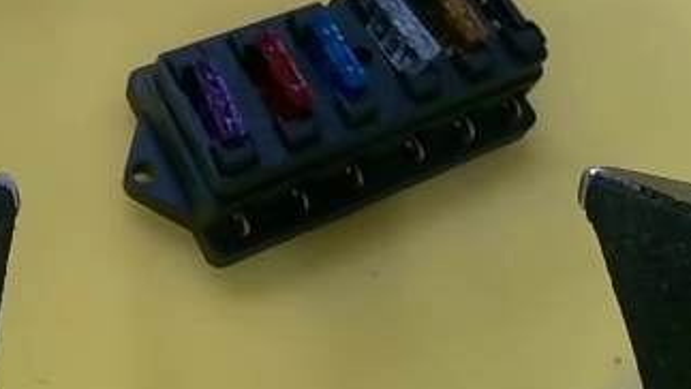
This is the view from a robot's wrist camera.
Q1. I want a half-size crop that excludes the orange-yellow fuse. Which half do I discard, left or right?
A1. right

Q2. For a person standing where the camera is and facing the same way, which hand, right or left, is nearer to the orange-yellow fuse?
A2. right

